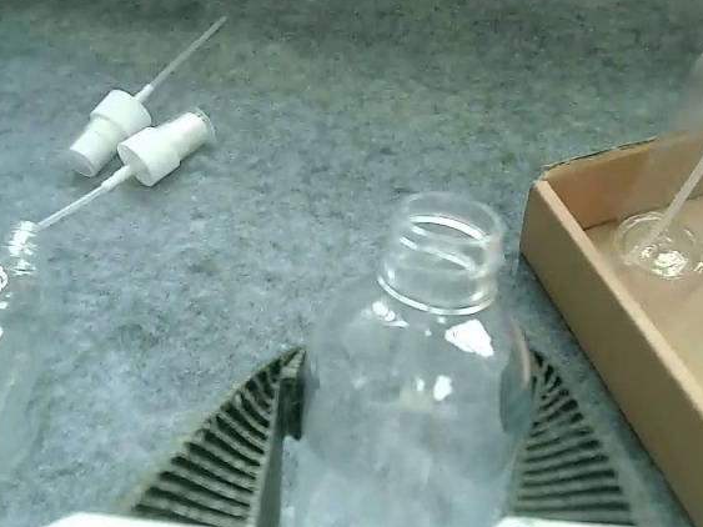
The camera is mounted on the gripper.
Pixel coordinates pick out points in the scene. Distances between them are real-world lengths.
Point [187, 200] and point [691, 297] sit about 218 millimeters from each other.
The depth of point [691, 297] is 214 millimeters.
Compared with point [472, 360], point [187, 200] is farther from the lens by 154 millimeters.
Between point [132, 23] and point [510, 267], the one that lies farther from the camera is point [132, 23].
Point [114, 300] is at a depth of 234 millimeters.
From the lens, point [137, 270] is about 243 millimeters away.
